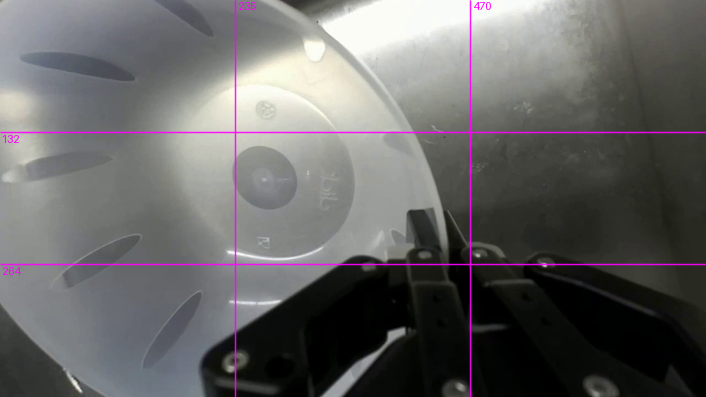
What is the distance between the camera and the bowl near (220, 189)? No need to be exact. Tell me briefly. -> Looks like 0.24 m.
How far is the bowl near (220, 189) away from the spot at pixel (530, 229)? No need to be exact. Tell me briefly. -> Estimated: 0.21 m.
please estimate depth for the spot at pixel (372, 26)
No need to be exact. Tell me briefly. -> 0.29 m or so.
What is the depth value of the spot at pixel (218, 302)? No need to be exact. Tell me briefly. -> Roughly 0.23 m.
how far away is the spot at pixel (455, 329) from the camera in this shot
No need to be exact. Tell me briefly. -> I'd estimate 0.08 m.
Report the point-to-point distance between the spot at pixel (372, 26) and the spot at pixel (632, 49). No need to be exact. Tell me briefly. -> Looks like 0.16 m.
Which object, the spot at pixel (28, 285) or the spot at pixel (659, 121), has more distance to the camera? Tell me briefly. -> It's the spot at pixel (659, 121).
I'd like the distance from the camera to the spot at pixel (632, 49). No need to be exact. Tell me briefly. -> Estimated at 0.24 m.
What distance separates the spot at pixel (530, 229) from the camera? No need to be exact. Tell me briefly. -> Estimated at 0.28 m.
